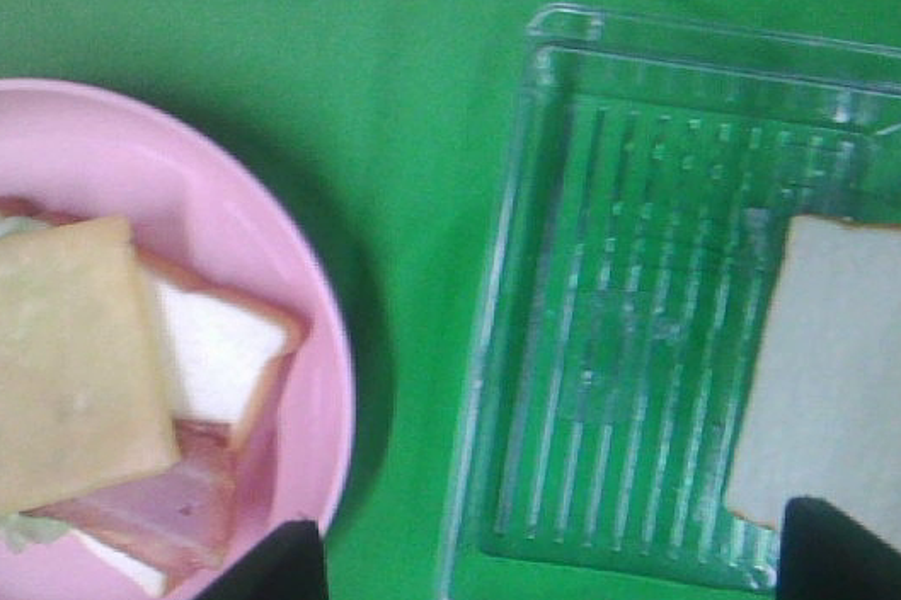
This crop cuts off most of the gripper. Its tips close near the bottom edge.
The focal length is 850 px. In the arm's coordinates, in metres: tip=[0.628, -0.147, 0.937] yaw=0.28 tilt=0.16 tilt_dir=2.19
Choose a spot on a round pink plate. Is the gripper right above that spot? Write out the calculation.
Round pink plate: pixel (77, 149)
Going straight down, the gripper lands at: (553, 319)
Offset right in the image ≈ -0.169 m
Offset up in the image ≈ 0.058 m
Image right, in the arm's axes = (cos(yaw), sin(yaw)) = (cos(0.28), sin(0.28)) = (0.961, 0.276)
Image up, in the arm's axes = (-sin(yaw), cos(yaw)) = (-0.276, 0.961)
Move = offset right × image right + offset up × image up = -0.169 × (0.961, 0.276) + 0.058 × (-0.276, 0.961) = (-0.178, 0.009) m
Goal = tip + move = (0.628, -0.147) + (-0.178, 0.009) = (0.450, -0.138) m
Distance to move = √((-0.178)² + 0.009²) = 0.178 m
Lined up (within 0.02 m)? 0.178 ≥ 0.02, so no
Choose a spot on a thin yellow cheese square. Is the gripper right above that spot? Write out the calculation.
Thin yellow cheese square: pixel (80, 409)
Going straight down, the gripper lands at: (553, 319)
Offset right in the image ≈ -0.161 m
Offset up in the image ≈ -0.030 m
Image right, in the arm's axes = (cos(yaw), sin(yaw)) = (cos(0.28), sin(0.28)) = (0.961, 0.276)
Image up, in the arm's axes = (-sin(yaw), cos(yaw)) = (-0.276, 0.961)
Move = offset right × image right + offset up × image up = -0.161 × (0.961, 0.276) + (-0.030) × (-0.276, 0.961) = (-0.146, -0.073) m
Goal = tip + move = (0.628, -0.147) + (-0.146, -0.073) = (0.482, -0.220) m
Distance to move = √((-0.146)² + (-0.073)²) = 0.163 m
Lined up (within 0.02 m)? 0.163 ≥ 0.02, so no
